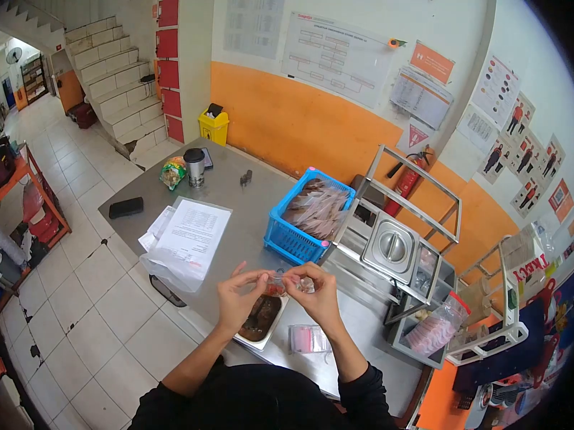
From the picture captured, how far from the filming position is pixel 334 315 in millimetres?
327

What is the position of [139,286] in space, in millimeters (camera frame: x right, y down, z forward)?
(-1015, 512, 1229)

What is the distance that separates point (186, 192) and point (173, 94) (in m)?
1.539

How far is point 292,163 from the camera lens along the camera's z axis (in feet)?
7.008

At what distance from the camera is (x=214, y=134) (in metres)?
2.098

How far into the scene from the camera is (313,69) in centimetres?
146.8

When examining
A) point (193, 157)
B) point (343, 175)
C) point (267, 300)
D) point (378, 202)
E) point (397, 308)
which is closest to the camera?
point (267, 300)

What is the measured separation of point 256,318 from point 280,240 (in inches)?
12.56

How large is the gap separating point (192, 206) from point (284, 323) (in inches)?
21.73

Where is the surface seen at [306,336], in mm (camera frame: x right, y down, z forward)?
(68, 363, 588)

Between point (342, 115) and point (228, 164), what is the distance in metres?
1.076

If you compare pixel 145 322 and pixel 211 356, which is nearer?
pixel 211 356

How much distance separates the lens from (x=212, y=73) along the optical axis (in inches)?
76.19

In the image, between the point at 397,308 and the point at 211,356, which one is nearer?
the point at 211,356

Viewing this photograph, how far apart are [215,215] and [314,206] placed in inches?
14.86

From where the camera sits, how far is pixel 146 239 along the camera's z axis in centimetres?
67.6

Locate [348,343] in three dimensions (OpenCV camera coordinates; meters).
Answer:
(0.112, 0.220, 0.323)

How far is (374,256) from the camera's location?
0.556 metres

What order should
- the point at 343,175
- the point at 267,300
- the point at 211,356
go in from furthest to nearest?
1. the point at 343,175
2. the point at 267,300
3. the point at 211,356

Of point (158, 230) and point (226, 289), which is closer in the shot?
point (226, 289)

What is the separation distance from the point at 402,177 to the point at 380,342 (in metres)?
1.259

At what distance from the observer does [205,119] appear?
2.052 m

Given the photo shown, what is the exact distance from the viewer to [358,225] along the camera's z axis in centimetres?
93.4
